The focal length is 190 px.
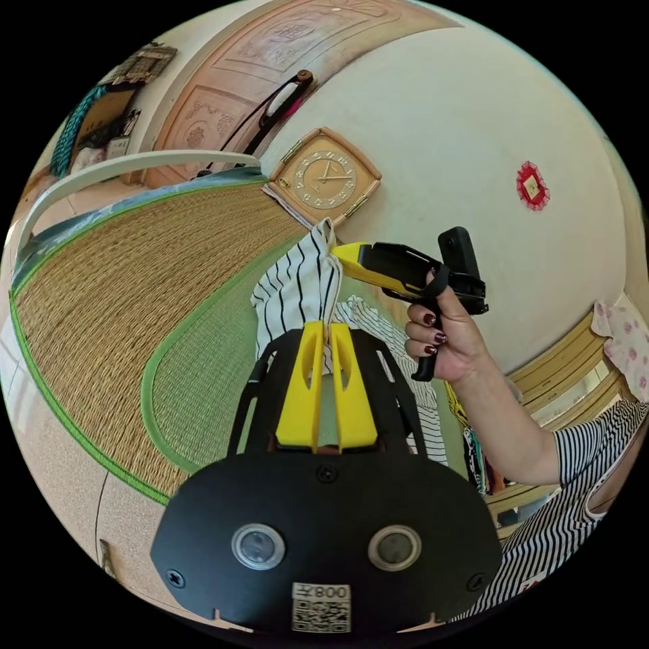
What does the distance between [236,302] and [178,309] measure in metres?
0.106

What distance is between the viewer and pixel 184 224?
0.305 m

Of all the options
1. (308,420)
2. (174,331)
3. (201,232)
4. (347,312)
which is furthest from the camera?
(347,312)

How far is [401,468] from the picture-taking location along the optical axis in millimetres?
47

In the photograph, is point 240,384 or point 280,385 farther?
point 240,384

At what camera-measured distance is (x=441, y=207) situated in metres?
0.675

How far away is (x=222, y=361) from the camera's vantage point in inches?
9.90

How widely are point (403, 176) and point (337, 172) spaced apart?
28.9cm

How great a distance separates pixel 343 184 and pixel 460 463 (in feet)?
4.528

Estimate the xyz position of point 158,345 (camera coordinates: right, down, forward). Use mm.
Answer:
(-224, 19, 193)

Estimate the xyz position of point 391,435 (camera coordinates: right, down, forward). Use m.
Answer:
(0.024, 0.038, 0.062)

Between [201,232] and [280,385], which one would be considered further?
[201,232]

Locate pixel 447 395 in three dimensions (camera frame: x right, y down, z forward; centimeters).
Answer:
(68.2, 36.4, 92.1)

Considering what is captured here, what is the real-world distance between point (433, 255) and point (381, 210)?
1.152 ft

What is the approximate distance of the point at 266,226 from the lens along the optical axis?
20.70 inches

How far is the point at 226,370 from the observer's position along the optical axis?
0.249 m

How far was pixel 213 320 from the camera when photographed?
0.271 meters

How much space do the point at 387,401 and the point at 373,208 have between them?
3.040 ft

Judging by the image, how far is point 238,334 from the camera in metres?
0.293

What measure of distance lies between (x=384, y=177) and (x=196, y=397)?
970 mm

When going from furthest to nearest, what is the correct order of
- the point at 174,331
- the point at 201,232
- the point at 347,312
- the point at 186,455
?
the point at 347,312, the point at 201,232, the point at 174,331, the point at 186,455

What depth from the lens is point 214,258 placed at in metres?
0.329

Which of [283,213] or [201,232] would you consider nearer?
[201,232]
